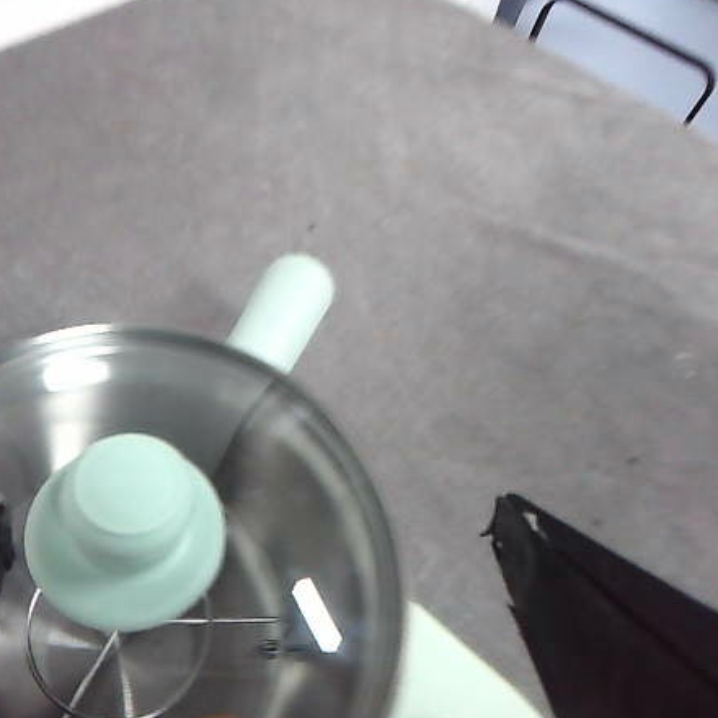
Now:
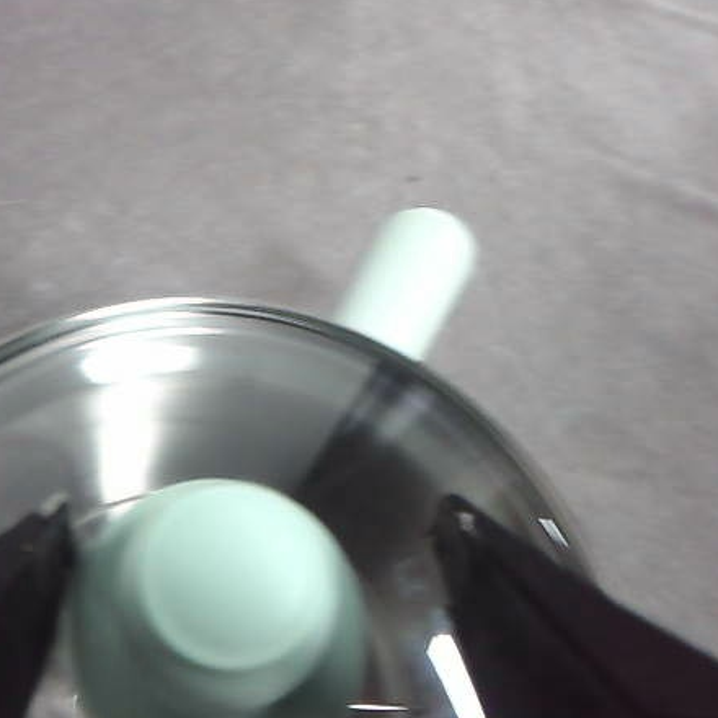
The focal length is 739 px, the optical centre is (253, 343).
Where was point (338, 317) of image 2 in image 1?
[226, 335]
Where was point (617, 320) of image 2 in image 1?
[476, 339]
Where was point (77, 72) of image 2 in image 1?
[22, 143]
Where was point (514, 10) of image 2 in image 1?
[398, 84]
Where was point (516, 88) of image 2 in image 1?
[398, 150]
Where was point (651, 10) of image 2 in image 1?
[514, 81]
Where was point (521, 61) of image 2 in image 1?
[402, 127]
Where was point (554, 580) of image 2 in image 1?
on the gripper
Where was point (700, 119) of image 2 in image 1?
[551, 172]
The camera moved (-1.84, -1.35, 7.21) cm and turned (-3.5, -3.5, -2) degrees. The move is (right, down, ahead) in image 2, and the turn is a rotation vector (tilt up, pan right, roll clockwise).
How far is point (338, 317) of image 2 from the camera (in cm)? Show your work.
Same point in image 1: (226, 335)
Lens distortion: small
With the camera's turn undone = (226, 335) rotated by (3.5, 3.5, 2) degrees = (272, 290)
Disparity in x = 272 − 338 = -66 px
Pixels from centre = 272 − 253 = 19 px
Depth = (focal length × move right − pixels from centre × move ahead) / disparity = (739 × (-1.84) − 19 × 7.21) / (-66) = (-1359.76 − 136.99) / (-66) = -1496.75 / (-66) = 22.7 cm
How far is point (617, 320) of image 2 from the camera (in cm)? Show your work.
Same point in image 1: (476, 339)
Lens distortion: small
With the camera's turn undone = (476, 339) rotated by (3.5, 3.5, 2) degrees = (528, 302)
Disparity in x = 528 − 617 = -89 px
Pixels from centre = 528 − 253 = 275 px
Depth = (focal length × move right − pixels from centre × move ahead) / disparity = (739 × (-1.84) − 275 × 7.21) / (-89) = (-1359.76 − 1982.75) / (-89) = -3342.51 / (-89) = 37.6 cm
